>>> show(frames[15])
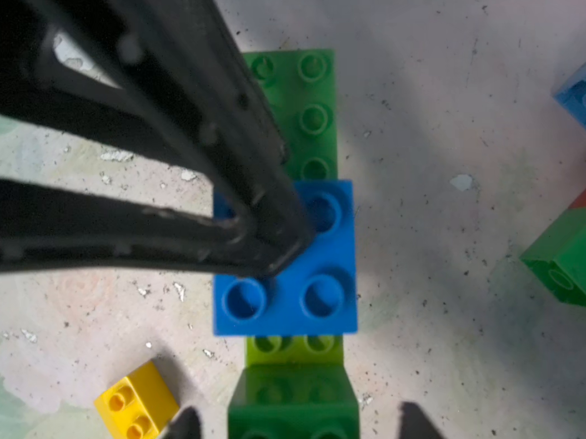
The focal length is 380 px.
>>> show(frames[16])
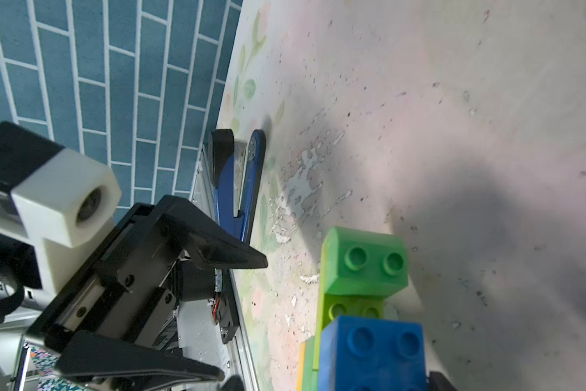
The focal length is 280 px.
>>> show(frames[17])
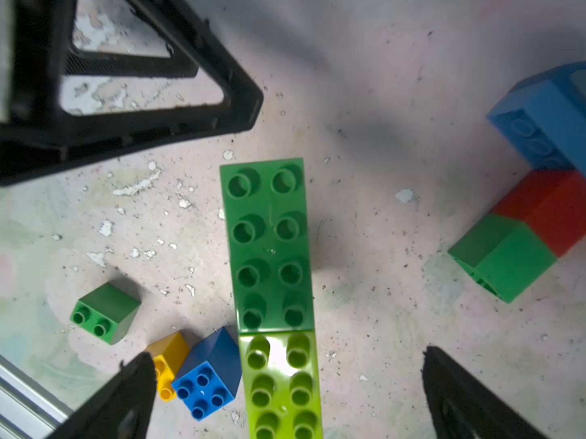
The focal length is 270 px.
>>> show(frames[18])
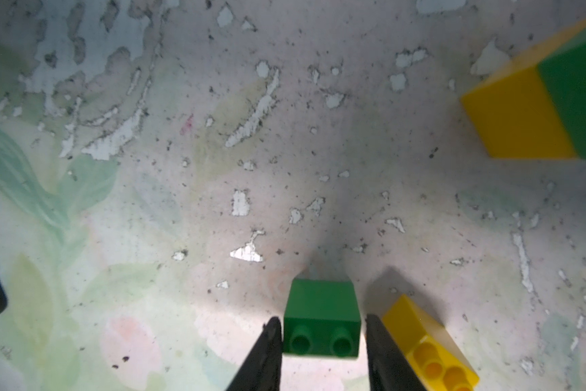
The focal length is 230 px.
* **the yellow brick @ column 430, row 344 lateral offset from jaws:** 2 inches to the right
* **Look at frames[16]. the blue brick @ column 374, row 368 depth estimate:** 3 inches
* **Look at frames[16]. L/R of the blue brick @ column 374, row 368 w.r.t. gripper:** right
